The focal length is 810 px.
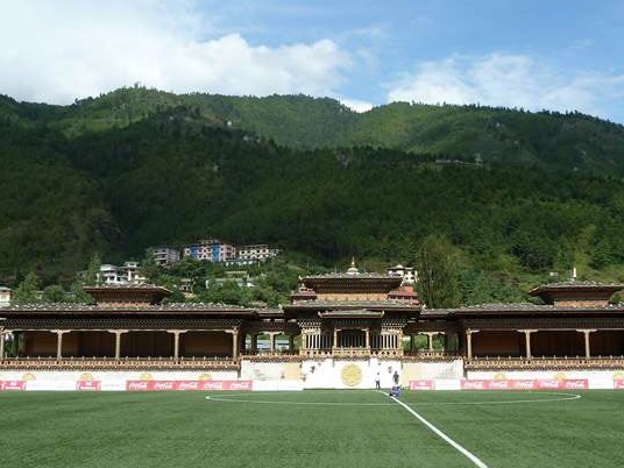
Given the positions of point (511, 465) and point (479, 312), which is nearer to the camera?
point (511, 465)

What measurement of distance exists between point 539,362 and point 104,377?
110ft

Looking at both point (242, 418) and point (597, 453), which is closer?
point (597, 453)

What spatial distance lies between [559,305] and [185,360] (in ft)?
99.5

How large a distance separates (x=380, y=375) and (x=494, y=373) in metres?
9.63

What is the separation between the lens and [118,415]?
29.6m

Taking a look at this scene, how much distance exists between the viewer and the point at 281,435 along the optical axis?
22.1m

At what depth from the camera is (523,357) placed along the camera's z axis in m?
64.4

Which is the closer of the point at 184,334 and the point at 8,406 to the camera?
the point at 8,406

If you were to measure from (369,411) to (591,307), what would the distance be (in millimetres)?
38196

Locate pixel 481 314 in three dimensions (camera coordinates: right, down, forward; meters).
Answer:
(13.41, 6.41, 63.95)

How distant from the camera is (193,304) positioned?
219ft

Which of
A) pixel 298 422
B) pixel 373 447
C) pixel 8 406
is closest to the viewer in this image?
pixel 373 447

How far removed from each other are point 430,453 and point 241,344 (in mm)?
51507

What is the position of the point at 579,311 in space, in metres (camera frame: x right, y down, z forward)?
(21.08, 6.12, 63.55)

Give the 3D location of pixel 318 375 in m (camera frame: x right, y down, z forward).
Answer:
(0.47, 10.18, 58.44)

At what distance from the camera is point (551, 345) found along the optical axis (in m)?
67.4

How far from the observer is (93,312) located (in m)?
65.1

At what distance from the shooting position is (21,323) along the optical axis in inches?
2611

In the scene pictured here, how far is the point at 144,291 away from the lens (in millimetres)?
68138

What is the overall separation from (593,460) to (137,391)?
37996mm

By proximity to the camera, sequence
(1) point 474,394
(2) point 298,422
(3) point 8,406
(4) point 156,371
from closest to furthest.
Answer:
(2) point 298,422
(3) point 8,406
(1) point 474,394
(4) point 156,371

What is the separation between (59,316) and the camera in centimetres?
6574
